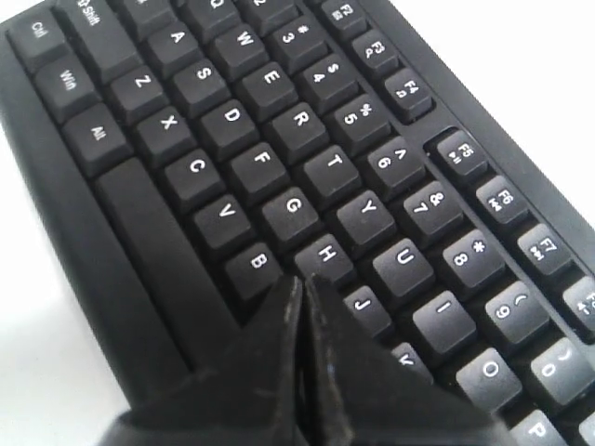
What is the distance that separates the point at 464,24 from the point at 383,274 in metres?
0.118

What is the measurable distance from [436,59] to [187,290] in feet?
0.376

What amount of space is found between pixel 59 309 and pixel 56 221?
0.096ft

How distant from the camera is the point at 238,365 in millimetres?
72

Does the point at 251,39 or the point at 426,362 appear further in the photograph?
the point at 251,39

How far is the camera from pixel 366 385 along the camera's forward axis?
0.216 feet

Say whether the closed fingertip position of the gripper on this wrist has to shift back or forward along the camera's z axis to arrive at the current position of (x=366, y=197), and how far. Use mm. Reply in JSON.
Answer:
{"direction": "forward", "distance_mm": 24}

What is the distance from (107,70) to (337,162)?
0.086 metres

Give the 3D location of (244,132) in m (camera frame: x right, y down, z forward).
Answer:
(-0.017, -0.024, 0.151)

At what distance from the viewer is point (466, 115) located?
0.507 feet

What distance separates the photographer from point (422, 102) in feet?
0.504

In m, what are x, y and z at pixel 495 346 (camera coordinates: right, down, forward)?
(0.056, 0.040, 0.131)

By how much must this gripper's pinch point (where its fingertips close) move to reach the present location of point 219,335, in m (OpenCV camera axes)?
(-0.024, 0.004, 0.012)

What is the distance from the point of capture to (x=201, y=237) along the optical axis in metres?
0.142

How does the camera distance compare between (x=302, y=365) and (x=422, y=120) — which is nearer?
(x=302, y=365)

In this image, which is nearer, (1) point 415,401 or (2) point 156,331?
(1) point 415,401

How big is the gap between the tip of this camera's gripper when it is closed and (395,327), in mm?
30

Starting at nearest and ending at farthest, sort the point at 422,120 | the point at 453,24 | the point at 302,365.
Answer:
the point at 302,365 → the point at 422,120 → the point at 453,24

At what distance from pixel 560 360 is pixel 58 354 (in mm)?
150

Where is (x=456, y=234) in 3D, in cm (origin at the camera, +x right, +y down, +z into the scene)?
(4.9, 0.9, 14.1)

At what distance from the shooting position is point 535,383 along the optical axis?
12.5 cm

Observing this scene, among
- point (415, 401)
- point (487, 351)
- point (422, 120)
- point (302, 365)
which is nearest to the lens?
point (415, 401)

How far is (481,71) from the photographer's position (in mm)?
185

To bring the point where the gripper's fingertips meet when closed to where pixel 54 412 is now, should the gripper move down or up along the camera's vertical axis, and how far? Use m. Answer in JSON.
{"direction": "down", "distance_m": 0.031}

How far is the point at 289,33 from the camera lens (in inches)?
6.38

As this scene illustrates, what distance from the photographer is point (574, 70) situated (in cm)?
18.6

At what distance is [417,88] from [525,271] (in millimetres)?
67
